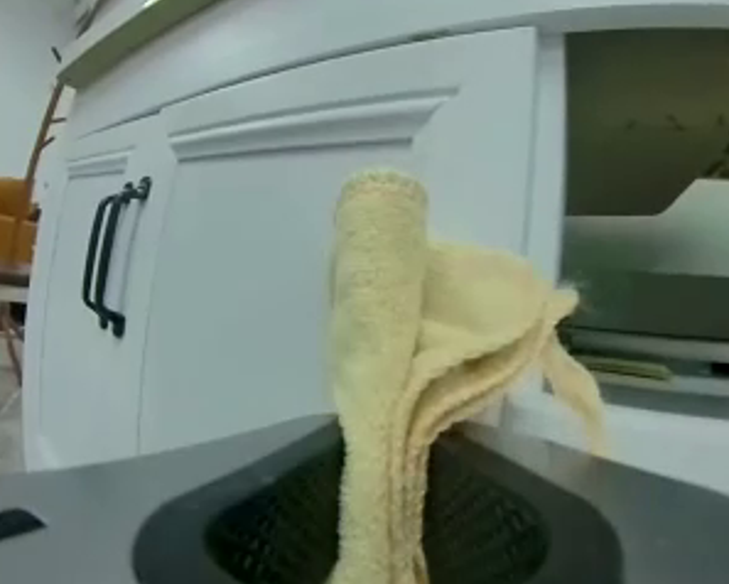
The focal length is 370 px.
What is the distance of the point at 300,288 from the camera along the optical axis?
0.576 feet

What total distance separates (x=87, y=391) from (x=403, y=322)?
1.195 feet

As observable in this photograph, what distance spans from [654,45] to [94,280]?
0.414m

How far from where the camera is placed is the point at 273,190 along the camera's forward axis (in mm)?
190

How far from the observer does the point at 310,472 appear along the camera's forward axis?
3.32 inches

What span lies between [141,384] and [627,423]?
291 millimetres

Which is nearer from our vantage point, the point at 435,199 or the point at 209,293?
the point at 435,199

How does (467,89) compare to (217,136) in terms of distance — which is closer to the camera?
(467,89)

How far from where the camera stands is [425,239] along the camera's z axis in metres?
0.101

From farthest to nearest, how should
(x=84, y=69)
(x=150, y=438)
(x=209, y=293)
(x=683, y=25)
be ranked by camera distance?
(x=84, y=69) > (x=150, y=438) > (x=209, y=293) > (x=683, y=25)

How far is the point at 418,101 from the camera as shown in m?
0.142

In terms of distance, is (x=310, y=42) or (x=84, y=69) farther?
(x=84, y=69)

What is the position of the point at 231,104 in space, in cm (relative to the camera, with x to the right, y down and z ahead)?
(-8.8, -11.8, 21.3)

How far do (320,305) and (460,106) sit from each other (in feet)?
0.345

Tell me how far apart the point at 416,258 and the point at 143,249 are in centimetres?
24.5

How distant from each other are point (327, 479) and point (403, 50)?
16.9 cm

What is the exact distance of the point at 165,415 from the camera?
235 millimetres

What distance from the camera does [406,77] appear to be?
14.5 cm

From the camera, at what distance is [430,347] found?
3.83 inches

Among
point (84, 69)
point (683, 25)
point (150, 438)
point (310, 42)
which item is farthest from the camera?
point (84, 69)

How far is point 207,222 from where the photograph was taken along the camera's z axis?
0.724ft

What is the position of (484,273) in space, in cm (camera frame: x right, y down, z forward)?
(3.3, -0.5, 9.9)

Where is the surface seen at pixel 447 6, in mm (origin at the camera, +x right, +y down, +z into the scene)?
(36, -129, 134)
